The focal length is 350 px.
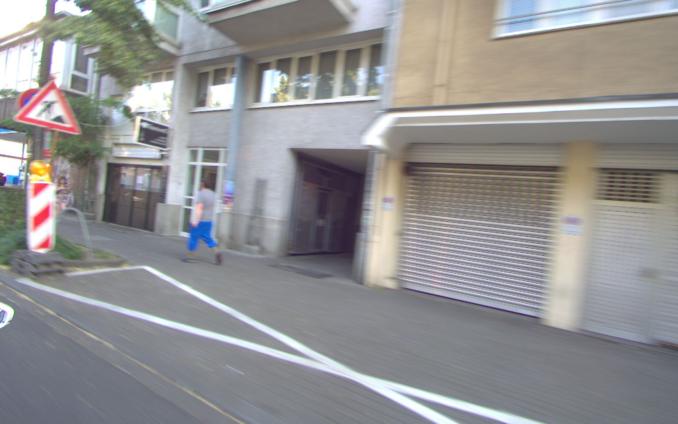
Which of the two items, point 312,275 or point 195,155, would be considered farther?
point 195,155

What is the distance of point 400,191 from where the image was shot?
7500 mm

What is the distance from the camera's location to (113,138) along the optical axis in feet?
43.8

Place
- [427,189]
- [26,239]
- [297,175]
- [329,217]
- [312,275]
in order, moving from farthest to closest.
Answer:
[329,217]
[297,175]
[427,189]
[312,275]
[26,239]

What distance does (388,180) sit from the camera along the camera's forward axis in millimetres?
7391

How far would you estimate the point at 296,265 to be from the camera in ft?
28.9

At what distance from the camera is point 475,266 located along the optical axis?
6856mm

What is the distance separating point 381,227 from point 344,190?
195 inches

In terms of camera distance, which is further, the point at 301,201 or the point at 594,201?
the point at 301,201

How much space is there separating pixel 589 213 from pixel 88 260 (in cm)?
885

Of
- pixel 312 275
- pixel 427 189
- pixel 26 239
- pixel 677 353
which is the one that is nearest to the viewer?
pixel 677 353

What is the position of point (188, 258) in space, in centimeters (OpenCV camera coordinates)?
(-332, 79, 760)

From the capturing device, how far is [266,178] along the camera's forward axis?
981 centimetres

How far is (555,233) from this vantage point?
20.1 feet

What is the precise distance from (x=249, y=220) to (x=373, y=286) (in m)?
4.51

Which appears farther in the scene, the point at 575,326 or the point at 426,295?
the point at 426,295

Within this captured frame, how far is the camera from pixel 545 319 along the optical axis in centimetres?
615

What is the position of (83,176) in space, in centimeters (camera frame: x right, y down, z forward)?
(-1032, -173, 1397)

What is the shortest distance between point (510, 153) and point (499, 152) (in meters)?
0.18

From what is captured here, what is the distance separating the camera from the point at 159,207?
11388 millimetres

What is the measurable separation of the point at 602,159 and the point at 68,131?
342 inches

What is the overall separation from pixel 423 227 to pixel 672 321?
4132mm

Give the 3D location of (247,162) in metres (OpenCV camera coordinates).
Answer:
(-2.71, -1.68, 10.19)
